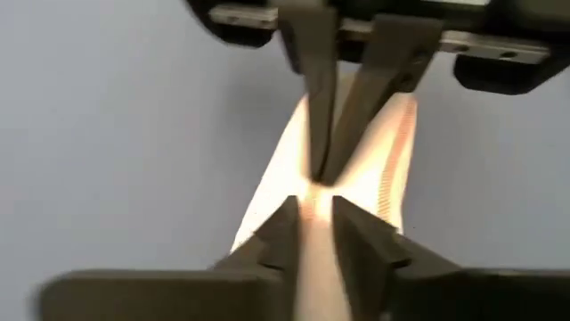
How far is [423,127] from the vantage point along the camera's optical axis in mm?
205

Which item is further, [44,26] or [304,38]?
[44,26]

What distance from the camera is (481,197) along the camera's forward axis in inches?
6.85

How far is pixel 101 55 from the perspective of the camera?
23.6 cm

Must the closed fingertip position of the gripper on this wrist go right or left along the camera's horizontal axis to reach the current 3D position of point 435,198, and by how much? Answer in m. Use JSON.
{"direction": "right", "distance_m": 0.080}

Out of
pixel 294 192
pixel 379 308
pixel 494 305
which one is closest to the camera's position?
pixel 494 305

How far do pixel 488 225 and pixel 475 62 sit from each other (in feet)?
0.298

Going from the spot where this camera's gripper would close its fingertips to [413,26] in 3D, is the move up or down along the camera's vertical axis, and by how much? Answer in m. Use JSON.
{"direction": "up", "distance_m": 0.084}

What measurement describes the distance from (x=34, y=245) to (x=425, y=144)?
0.237 meters

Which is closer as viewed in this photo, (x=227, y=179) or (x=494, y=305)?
(x=494, y=305)

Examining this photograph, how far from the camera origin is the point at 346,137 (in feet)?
0.400

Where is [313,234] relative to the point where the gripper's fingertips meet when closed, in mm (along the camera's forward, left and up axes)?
(-10, 1, -5)

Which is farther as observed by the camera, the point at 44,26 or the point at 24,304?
the point at 44,26

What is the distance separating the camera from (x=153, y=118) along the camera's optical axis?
0.653ft

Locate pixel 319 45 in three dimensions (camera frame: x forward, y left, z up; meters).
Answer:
(0.146, -0.016, 0.060)

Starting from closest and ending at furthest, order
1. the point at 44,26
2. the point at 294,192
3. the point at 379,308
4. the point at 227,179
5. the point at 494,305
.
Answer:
the point at 494,305 < the point at 379,308 < the point at 294,192 < the point at 227,179 < the point at 44,26

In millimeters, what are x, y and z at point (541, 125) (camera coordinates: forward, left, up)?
(207, -184, 28)

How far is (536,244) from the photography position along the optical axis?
15.8cm

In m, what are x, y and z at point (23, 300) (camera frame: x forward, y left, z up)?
(0.134, 0.124, -0.064)

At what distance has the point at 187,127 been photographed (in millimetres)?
195

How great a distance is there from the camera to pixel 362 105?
0.442 ft

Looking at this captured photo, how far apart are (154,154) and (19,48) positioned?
0.578 ft

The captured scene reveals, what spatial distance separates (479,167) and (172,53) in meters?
0.245

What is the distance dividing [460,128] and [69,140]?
10.47 inches

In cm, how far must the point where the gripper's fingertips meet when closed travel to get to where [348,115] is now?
5.0

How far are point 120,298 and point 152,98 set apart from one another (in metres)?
0.200

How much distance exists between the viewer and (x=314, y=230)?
10.1 centimetres
